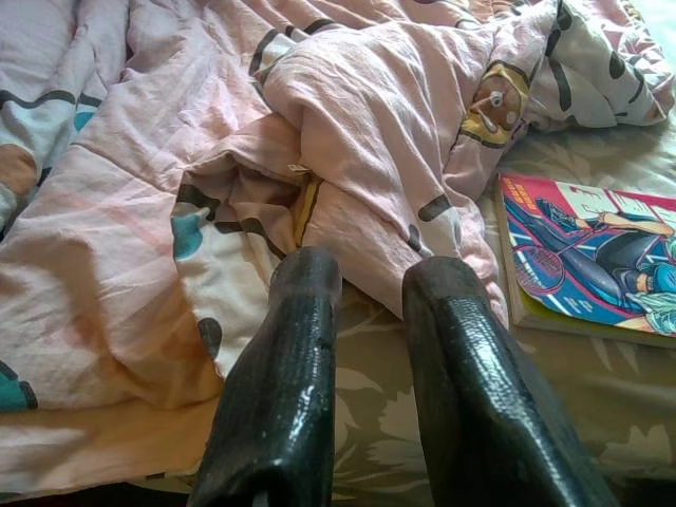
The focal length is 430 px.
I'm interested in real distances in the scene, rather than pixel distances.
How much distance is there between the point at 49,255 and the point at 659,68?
1.976 ft

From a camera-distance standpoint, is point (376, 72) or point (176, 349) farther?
point (376, 72)

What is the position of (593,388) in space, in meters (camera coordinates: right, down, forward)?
(0.168, 0.088, 0.289)

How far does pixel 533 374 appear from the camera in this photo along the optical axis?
6.2cm

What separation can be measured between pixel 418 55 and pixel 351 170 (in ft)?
0.494

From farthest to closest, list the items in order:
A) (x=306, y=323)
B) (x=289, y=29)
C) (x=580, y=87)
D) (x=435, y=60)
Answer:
(x=289, y=29)
(x=580, y=87)
(x=435, y=60)
(x=306, y=323)

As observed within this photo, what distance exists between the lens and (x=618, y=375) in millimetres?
291

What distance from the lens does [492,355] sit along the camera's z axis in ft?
0.202

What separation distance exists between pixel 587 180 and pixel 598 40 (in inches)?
4.83

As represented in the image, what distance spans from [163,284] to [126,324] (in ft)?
0.104

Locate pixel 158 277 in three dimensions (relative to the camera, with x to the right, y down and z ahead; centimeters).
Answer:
(-11.4, 1.2, 26.5)

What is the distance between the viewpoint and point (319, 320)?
74 mm

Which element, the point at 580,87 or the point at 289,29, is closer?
the point at 580,87

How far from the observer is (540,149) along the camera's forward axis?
41.6cm

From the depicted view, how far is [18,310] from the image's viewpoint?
0.769 ft

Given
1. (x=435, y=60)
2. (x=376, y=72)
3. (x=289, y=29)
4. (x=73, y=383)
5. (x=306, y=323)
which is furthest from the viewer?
(x=289, y=29)

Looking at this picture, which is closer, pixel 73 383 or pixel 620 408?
pixel 73 383

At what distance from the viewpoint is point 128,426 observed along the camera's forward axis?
241mm

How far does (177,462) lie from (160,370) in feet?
0.165

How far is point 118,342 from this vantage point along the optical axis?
0.789ft

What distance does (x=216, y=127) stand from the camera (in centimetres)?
36.3

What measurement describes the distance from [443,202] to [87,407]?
0.245m

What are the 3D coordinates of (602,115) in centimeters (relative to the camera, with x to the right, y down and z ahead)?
(24.8, -13.6, 40.9)
